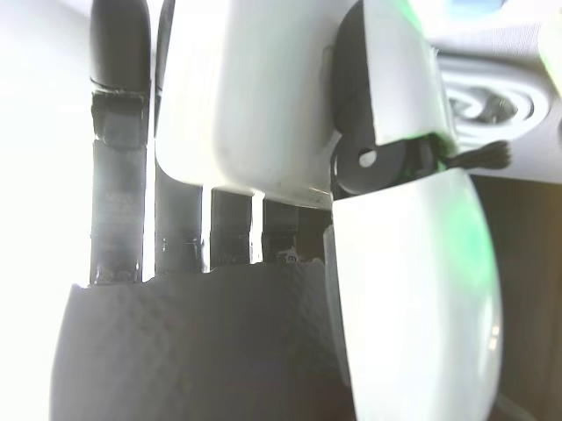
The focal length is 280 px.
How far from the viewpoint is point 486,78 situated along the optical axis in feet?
0.53
